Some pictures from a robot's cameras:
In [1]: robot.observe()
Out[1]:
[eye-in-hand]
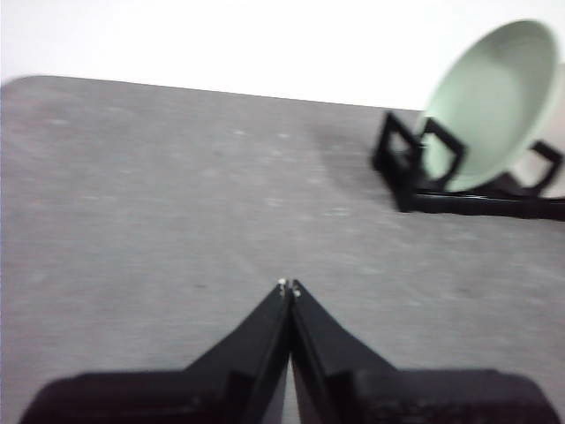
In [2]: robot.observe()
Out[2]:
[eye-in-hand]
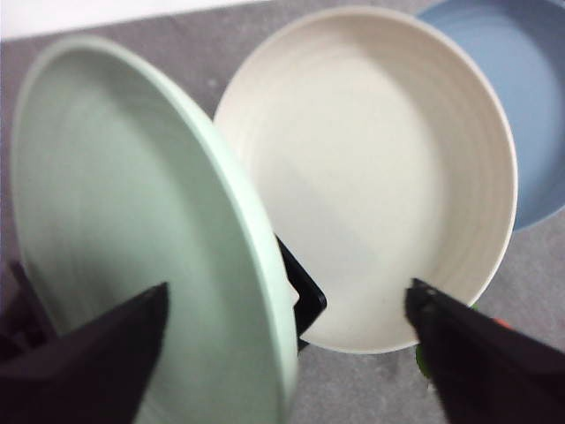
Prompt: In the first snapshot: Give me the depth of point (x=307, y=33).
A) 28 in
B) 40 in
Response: A

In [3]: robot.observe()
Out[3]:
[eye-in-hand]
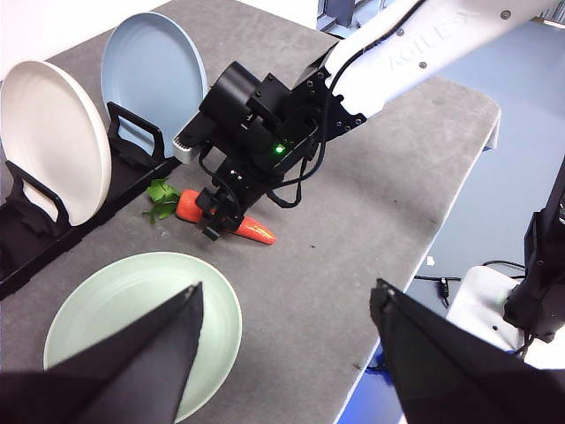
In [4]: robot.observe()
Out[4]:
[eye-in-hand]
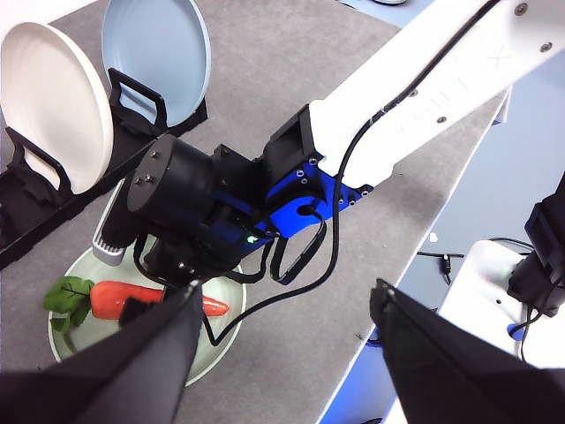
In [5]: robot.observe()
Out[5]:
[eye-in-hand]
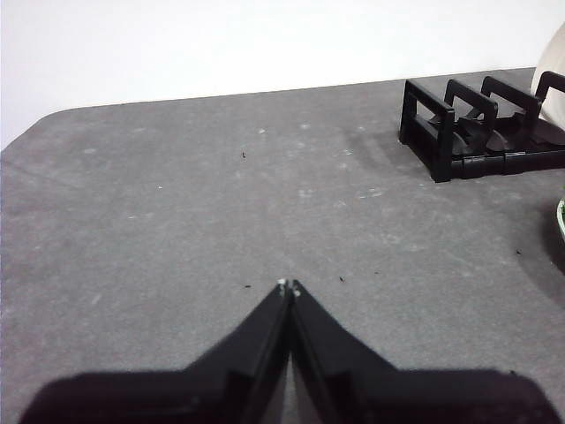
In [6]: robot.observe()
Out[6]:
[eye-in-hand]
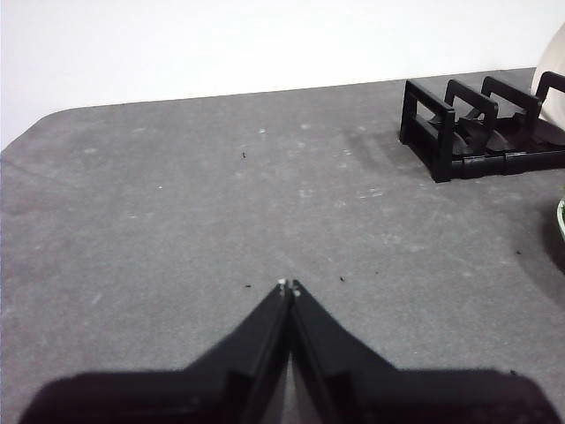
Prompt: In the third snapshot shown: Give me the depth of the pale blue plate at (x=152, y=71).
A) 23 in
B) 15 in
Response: A

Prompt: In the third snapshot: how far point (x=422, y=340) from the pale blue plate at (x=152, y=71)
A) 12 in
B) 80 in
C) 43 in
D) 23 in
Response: D

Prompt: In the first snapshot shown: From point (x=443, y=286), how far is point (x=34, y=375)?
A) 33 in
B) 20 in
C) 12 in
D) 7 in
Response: C

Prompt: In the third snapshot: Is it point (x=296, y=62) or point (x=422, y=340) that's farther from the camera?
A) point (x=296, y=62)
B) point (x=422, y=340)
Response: A

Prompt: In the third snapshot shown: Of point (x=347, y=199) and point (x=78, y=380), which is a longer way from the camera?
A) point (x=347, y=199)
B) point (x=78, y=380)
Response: A

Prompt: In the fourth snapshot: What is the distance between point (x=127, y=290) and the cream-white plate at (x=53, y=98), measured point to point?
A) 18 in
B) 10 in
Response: B

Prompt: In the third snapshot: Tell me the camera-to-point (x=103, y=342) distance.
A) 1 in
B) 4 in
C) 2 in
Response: B

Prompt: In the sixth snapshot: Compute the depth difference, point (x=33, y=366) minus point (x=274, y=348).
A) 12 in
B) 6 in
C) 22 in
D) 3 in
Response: B

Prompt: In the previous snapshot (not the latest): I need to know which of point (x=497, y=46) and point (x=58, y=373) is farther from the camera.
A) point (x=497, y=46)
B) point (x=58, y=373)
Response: A

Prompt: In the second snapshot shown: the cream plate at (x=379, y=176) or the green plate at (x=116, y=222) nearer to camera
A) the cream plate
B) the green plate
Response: B

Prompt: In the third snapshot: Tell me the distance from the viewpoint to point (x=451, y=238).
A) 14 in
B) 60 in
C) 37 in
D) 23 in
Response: B

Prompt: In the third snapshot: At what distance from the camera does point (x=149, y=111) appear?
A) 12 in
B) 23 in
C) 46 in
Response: B

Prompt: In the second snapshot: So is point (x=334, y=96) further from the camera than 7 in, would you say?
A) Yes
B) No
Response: A

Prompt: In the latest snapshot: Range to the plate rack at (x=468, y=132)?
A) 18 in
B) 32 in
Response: A

